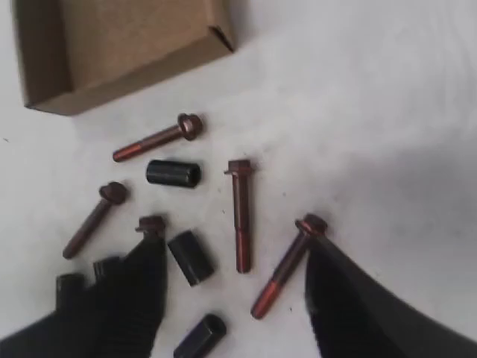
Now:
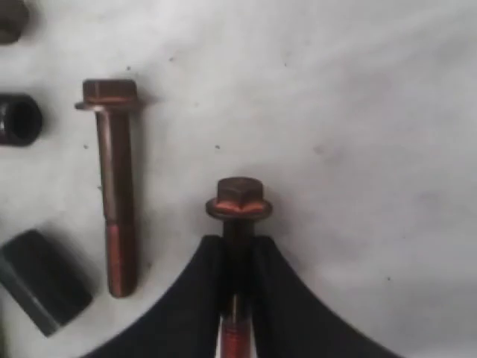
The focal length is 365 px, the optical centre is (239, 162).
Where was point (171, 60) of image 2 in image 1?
[265, 151]
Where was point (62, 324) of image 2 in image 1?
[199, 281]
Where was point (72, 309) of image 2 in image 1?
[206, 272]
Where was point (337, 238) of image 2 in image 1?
[347, 249]
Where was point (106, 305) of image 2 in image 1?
[220, 276]
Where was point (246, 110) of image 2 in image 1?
[301, 177]
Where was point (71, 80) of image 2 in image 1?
[216, 159]
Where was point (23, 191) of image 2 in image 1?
[186, 211]
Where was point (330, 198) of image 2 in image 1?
[344, 226]
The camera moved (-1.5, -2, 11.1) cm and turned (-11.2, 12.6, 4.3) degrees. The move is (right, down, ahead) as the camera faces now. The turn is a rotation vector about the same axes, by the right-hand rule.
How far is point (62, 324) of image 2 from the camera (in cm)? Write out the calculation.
Same point in image 1: (199, 281)
Lens distortion: small
Without the rotation = (199, 281) rotated by (11.2, -12.6, -4.3) degrees = (125, 215)
Disparity in y = 215 - 324 = -109 px
Pixels from centre = 215 - 162 = 53 px
Depth = (focal length × move down - pixels from centre × move ahead) / disparity = (365 × (-2) - 53 × 11.1) / (-109) = (-730 - 588.3) / (-109) = -1318.3 / (-109) = 12.1 cm
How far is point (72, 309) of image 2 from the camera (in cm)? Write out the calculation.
Same point in image 1: (206, 272)
Lens distortion: small
Without the rotation = (206, 272) rotated by (11.2, -12.6, -4.3) degrees = (131, 206)
Disparity in y = 206 - 309 = -103 px
Pixels from centre = 206 - 162 = 44 px
Depth = (focal length × move down - pixels from centre × move ahead) / disparity = (365 × (-2) - 44 × 11.1) / (-103) = (-730 - 488.4) / (-103) = -1218.4 / (-103) = 11.8 cm
